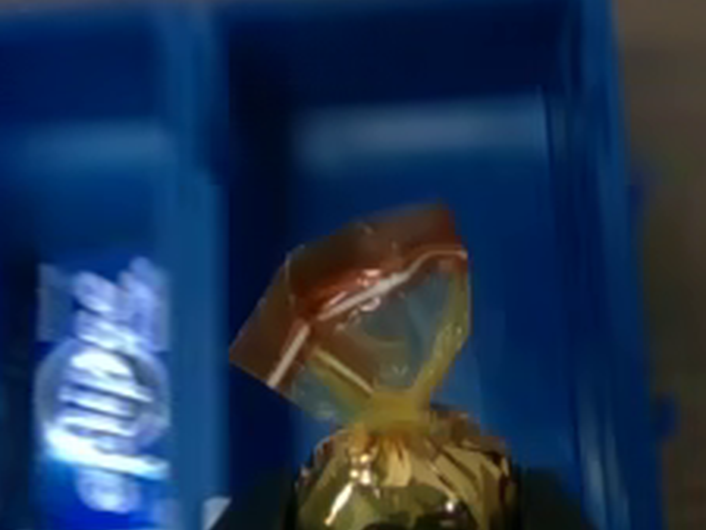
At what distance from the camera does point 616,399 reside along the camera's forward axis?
22.6 centimetres

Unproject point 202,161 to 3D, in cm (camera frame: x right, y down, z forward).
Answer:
(-3.4, -2.4, 23.8)

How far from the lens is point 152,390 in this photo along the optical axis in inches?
11.23

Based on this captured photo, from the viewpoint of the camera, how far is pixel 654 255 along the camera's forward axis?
0.306m

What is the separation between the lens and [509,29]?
256 millimetres

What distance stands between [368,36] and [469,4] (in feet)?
0.096

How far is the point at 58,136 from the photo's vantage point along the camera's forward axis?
1.012ft

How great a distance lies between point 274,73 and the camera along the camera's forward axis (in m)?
0.278

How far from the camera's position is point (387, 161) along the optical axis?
1.019 ft

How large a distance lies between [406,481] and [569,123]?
18.8 cm

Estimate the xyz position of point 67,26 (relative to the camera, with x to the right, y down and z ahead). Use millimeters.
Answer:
(-69, -58, 250)

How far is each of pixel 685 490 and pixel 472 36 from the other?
14.3cm

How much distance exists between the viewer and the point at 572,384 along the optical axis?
0.940 feet

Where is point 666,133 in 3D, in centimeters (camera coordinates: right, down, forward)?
(9.8, -4.1, 31.2)

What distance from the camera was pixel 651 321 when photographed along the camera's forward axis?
0.994 feet

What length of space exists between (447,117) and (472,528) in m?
0.233
